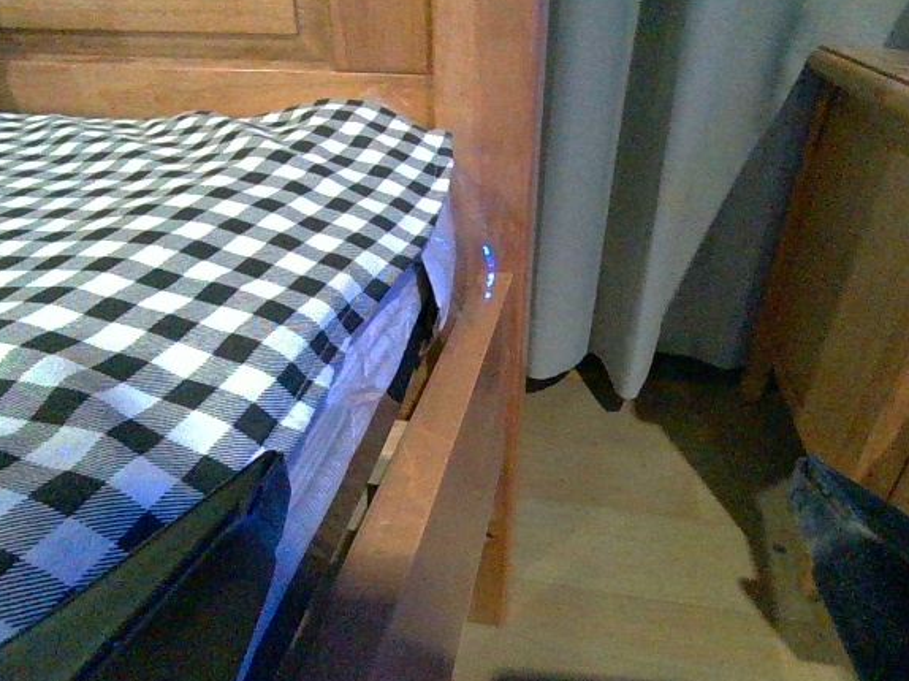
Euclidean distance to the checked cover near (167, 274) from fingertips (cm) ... 16.8
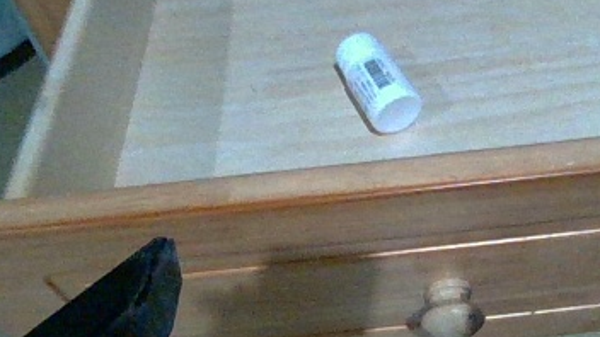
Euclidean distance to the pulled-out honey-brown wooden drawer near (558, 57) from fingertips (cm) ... 33.7
